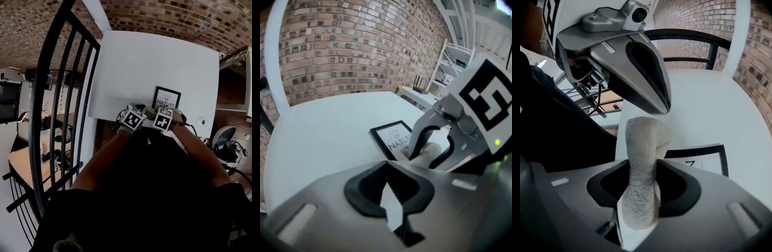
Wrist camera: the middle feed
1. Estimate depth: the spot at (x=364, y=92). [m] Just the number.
0.488
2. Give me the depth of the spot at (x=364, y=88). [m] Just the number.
0.707
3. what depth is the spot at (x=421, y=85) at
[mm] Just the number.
1301
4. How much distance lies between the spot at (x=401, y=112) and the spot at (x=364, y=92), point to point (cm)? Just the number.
30.3
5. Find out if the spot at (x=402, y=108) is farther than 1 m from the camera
No
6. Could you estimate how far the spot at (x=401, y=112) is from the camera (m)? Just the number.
0.409
